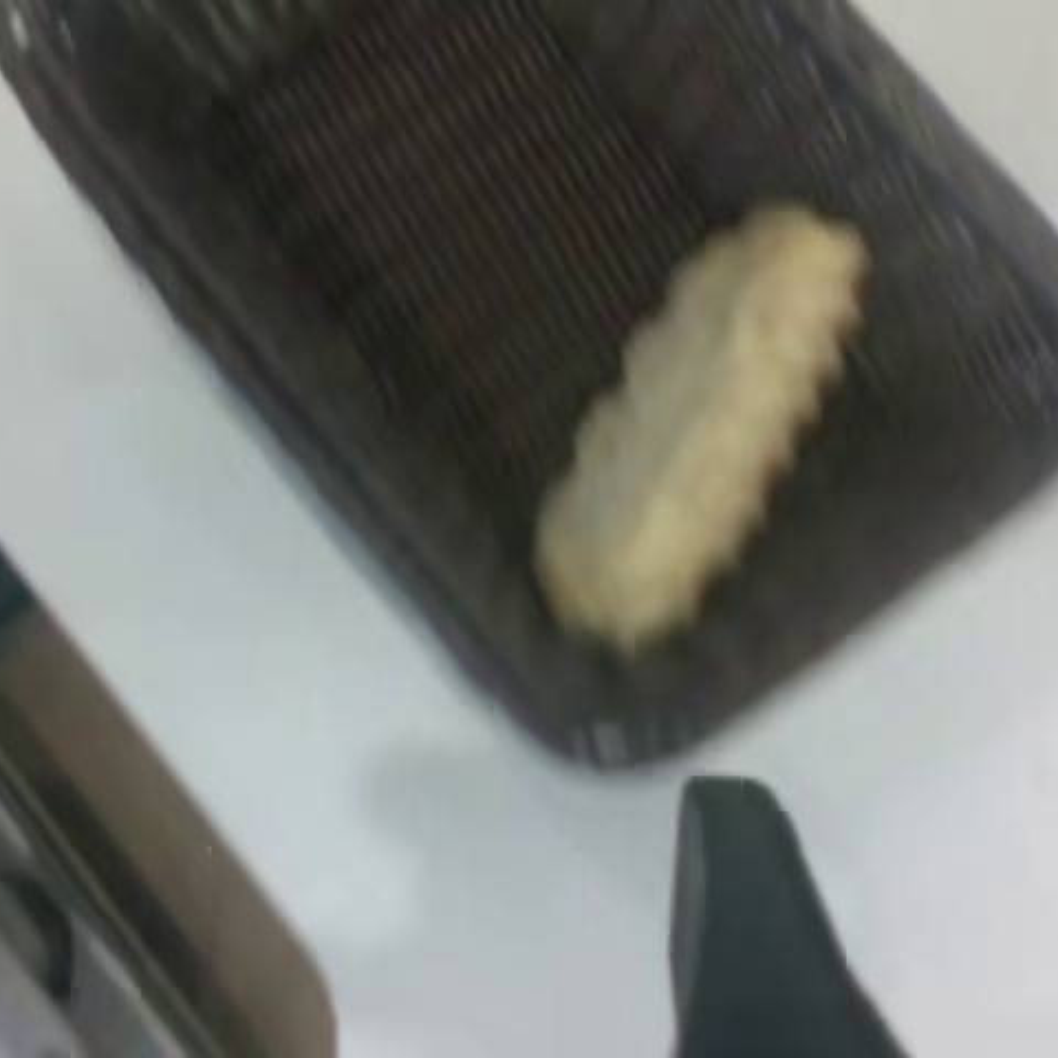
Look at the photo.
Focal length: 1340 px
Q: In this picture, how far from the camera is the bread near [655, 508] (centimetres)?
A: 37.3 centimetres
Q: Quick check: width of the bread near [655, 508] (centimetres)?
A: 5.4 centimetres
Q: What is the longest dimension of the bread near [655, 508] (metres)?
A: 0.142 metres
